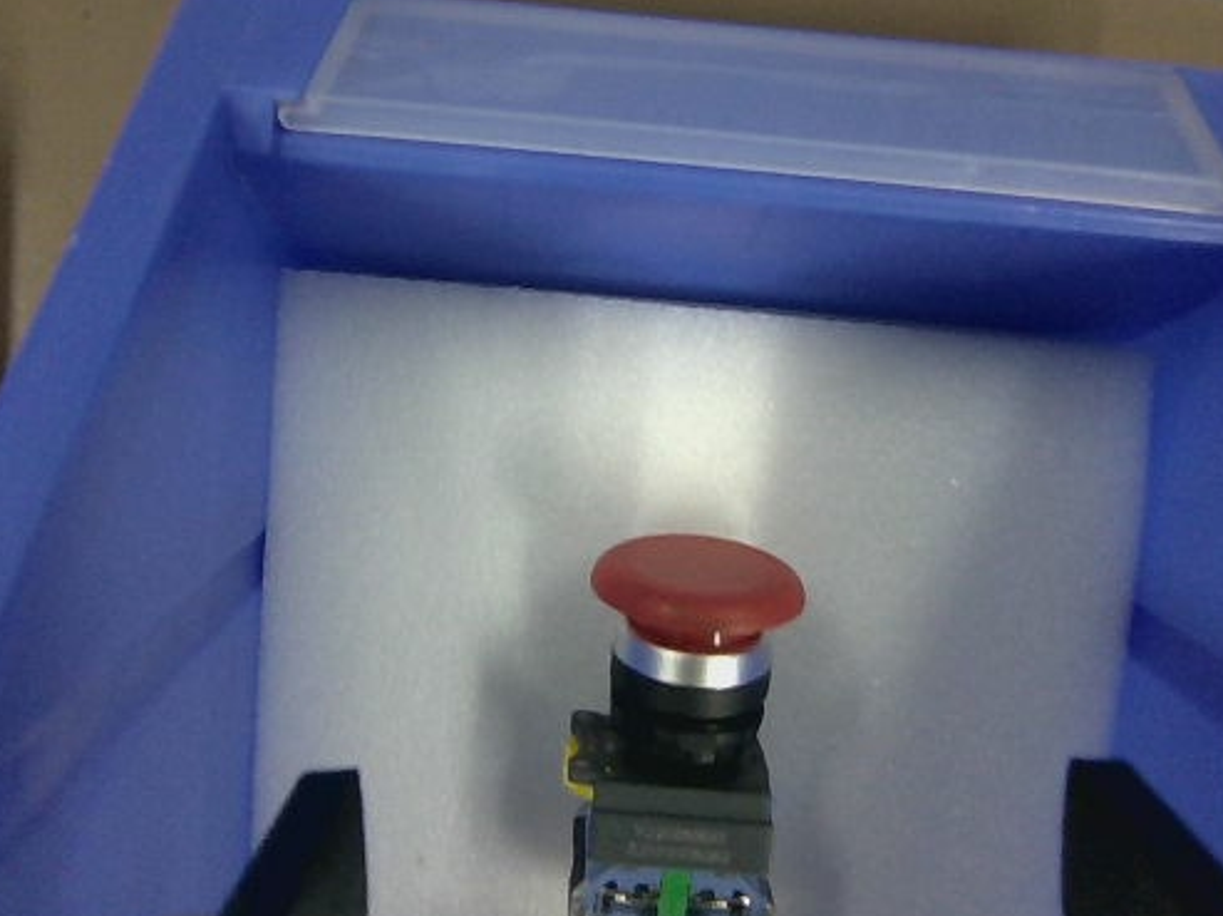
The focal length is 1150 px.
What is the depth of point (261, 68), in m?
0.185
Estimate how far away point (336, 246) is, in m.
0.212
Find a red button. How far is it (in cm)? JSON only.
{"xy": [698, 594], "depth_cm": 20.0}
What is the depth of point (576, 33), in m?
0.200
